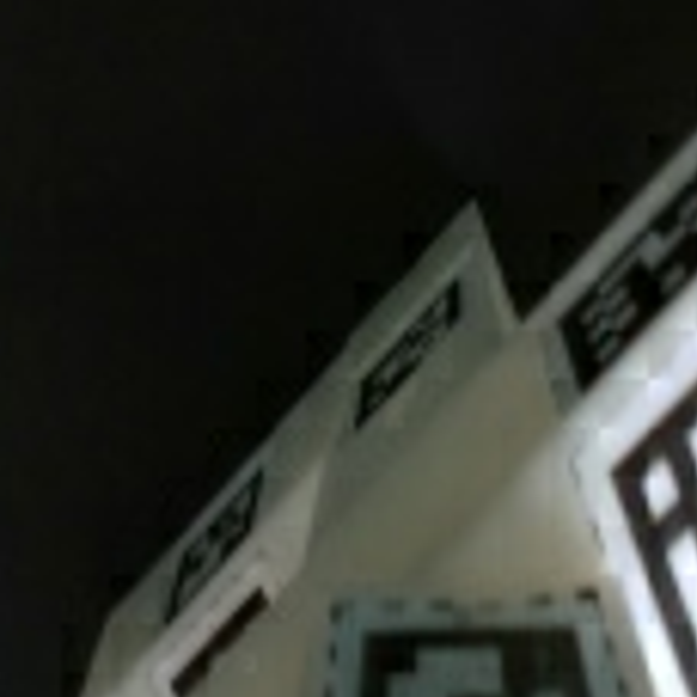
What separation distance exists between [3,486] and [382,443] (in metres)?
0.103

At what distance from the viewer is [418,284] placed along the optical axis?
0.183m

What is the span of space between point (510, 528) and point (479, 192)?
0.101 metres

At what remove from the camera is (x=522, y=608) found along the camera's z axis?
9.2cm

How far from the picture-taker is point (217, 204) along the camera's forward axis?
19.6 cm

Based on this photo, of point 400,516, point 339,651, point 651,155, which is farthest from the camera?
point 651,155

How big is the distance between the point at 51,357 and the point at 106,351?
0.037ft

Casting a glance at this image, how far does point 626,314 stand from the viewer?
0.330 feet

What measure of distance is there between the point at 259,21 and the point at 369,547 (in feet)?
0.306

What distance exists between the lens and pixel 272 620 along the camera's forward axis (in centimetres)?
12.3

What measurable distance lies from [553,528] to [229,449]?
0.117 m

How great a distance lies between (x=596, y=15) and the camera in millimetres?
185

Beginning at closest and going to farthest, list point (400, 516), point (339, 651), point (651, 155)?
1. point (339, 651)
2. point (400, 516)
3. point (651, 155)

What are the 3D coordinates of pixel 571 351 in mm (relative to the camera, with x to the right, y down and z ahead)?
(25, 0, 105)

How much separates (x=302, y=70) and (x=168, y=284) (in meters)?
0.037

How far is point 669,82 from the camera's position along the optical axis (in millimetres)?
185

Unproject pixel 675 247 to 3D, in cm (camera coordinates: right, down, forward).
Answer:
(3.5, -0.6, 10.1)

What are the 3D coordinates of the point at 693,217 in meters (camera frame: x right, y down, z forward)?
(0.037, -0.008, 0.103)

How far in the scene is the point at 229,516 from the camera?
19.1cm

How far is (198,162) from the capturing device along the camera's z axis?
0.195m

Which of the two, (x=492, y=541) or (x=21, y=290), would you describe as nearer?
(x=492, y=541)

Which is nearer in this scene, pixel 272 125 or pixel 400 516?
pixel 400 516

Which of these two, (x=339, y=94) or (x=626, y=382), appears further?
(x=339, y=94)
